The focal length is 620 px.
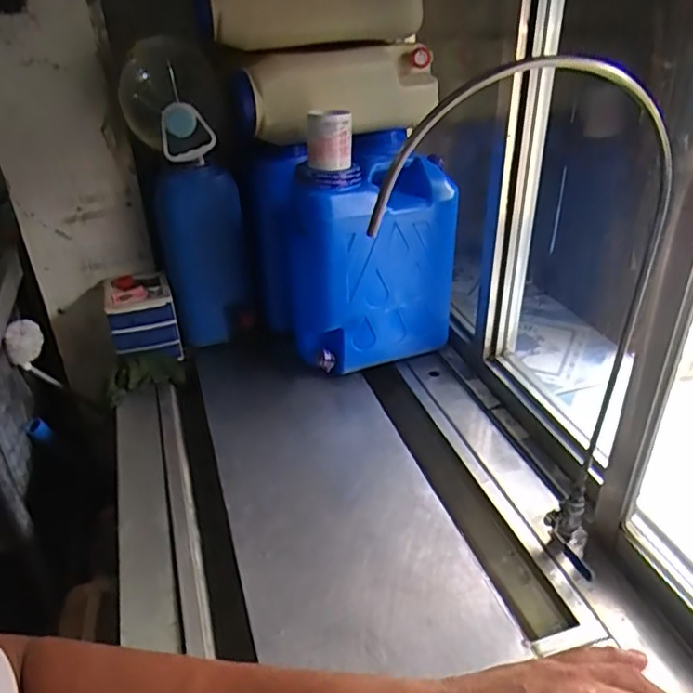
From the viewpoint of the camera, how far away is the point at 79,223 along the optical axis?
1272 millimetres

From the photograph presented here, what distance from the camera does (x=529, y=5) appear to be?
0.92 metres

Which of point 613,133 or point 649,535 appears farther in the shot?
point 613,133

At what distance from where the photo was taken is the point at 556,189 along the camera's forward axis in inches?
58.17

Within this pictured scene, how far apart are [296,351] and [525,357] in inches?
19.37

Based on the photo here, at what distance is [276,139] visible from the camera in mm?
1207

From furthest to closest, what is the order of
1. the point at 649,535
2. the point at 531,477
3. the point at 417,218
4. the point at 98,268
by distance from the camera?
the point at 98,268 > the point at 417,218 > the point at 531,477 > the point at 649,535

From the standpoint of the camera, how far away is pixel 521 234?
113.1 centimetres

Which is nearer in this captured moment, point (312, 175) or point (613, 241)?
point (312, 175)

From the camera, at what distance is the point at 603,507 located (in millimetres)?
887

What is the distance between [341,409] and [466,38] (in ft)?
2.70

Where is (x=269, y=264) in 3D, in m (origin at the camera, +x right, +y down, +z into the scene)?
(-0.157, -0.168, 1.259)

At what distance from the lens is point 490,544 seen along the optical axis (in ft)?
3.16

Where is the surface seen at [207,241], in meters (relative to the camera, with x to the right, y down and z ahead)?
(-0.301, -0.229, 1.335)

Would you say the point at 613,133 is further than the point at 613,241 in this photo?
No

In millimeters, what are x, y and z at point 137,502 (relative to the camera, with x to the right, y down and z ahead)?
(-332, 246, 974)

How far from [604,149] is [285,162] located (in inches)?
26.69

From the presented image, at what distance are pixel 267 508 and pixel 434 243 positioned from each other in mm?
589

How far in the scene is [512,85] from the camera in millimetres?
980

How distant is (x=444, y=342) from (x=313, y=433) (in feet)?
1.27

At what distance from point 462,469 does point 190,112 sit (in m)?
0.77

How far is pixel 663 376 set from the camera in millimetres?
750

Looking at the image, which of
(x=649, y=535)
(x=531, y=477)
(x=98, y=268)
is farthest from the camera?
(x=98, y=268)
